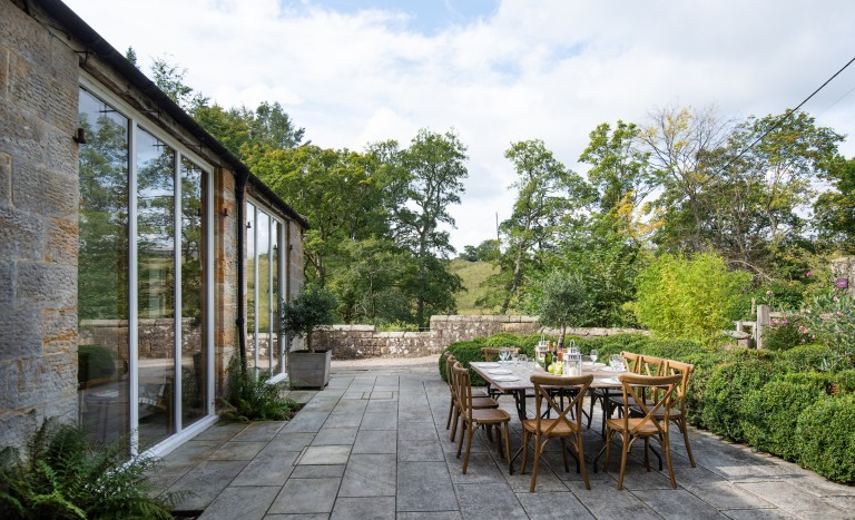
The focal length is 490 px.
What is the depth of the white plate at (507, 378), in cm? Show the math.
Edge pixels: (492, 378), (519, 378)
Actual size ≈ 25.8 cm
Size in the image = 519 - 492 = 27 px
Distance from the camera = focal length × actual size / size in the image = 490 × 25.8 / 27 = 468.2 cm
